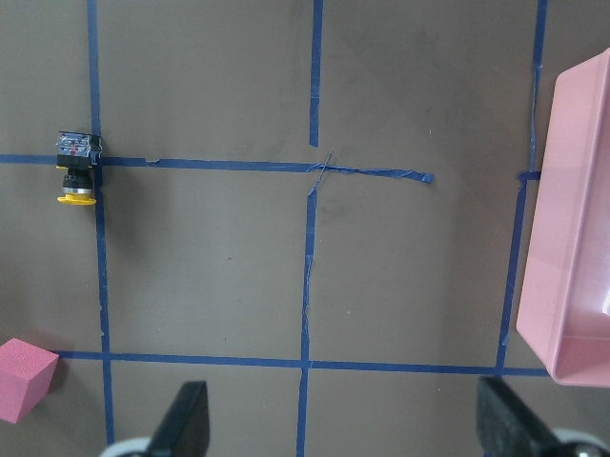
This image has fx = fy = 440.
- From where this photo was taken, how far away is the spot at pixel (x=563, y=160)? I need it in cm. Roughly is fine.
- 44 cm.
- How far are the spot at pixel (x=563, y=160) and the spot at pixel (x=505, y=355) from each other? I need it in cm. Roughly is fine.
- 24 cm.
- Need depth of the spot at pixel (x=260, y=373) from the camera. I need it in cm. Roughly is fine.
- 54 cm.
